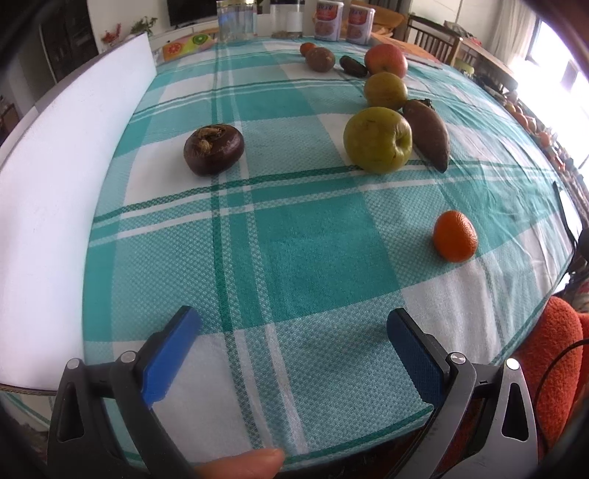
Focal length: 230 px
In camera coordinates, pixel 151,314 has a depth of 4.3 inches.
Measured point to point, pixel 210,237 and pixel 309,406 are 4.4 inches apart.
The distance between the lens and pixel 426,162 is 6.8 inches.
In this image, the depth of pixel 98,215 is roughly 5.4 inches.
